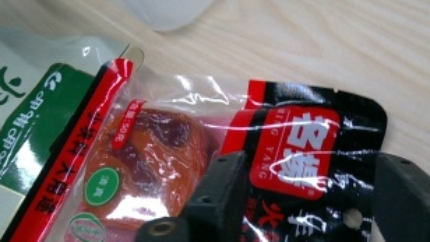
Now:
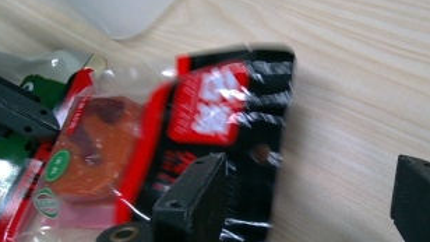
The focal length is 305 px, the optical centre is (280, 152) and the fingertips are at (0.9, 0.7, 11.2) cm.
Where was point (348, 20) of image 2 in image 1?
[429, 38]
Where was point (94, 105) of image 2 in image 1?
[147, 118]
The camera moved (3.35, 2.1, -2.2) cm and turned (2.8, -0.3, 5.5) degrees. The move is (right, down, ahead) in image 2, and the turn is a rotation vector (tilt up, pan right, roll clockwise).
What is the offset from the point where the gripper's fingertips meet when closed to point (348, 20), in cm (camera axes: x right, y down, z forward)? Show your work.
Same point in image 1: (429, 38)
Lens distortion: small
With the camera's turn undone = (429, 38) rotated by (-2.8, 0.3, -5.5) degrees = (418, 41)
Parallax in x = 418 - 348 = 70 px
Pixels from centre = 418 - 280 = 138 px
Depth = (focal length * move right - pixels from centre * move ahead) / parallax = (305 * 3.35 - 138 * (-2.2)) / 70 = (1021.75 - (-303.6)) / 70 = 1325.35 / 70 = 18.9 cm
Right of the camera = (x - centre x) * depth / focal length = (348 - 280) * 18.9 / 305 = 4.2 cm
Down from the camera = (y - centre y) * depth / focal length = (20 - 152) * 18.9 / 305 = -8.2 cm
From the fingertips = (right, down, depth) - fingertips = (4.2, -8.2, 18.9) - (0.9, 0.7, 11.2) = (3.3, -8.9, 7.7) cm
Between the fingers? no
